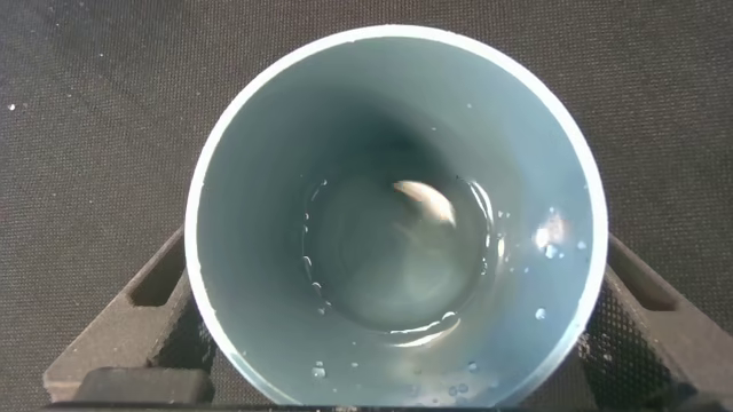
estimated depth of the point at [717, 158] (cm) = 15.3
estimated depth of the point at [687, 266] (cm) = 15.0
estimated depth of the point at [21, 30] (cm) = 19.7
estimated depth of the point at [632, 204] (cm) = 15.4
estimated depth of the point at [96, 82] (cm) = 18.8
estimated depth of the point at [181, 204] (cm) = 17.5
